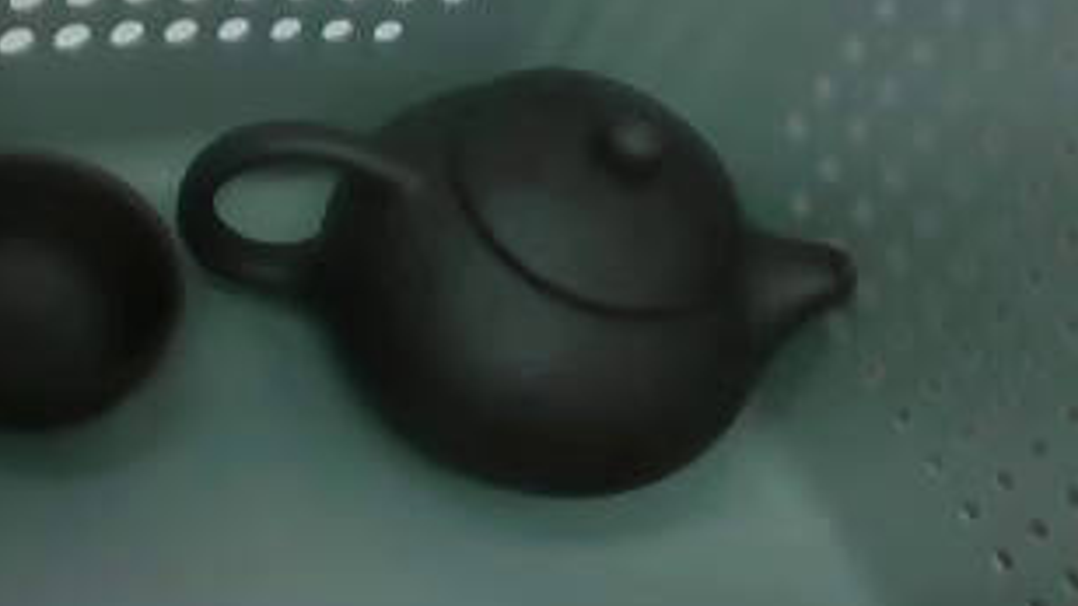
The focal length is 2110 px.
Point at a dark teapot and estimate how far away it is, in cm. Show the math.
Pixel: (540, 281)
Edges: (371, 403), (638, 93)
Size in pixels = sqrt((638 - 371)^2 + (403 - 93)^2) = 409 px
True size: about 7.4 cm
Depth = focal length * true size / size in pixels = 2110 * 7.4 / 409 = 38.2 cm
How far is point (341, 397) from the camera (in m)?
0.38
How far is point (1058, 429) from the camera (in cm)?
35.9
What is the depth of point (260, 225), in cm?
39.5
